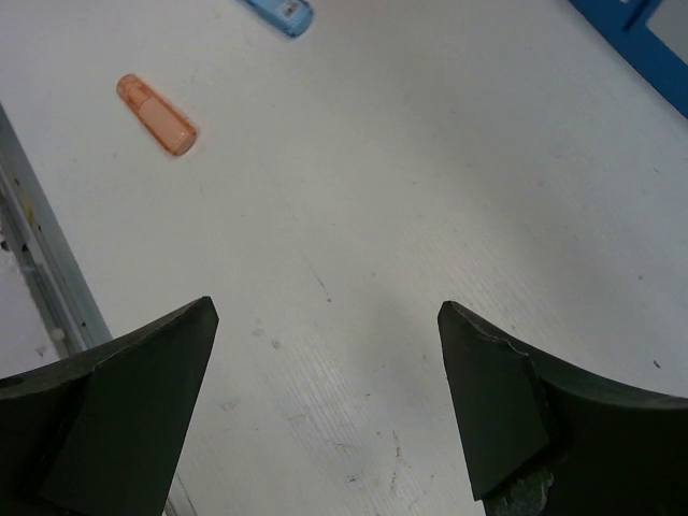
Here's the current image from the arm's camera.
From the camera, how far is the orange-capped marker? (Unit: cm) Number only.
31.3

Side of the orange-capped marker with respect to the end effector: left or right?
left

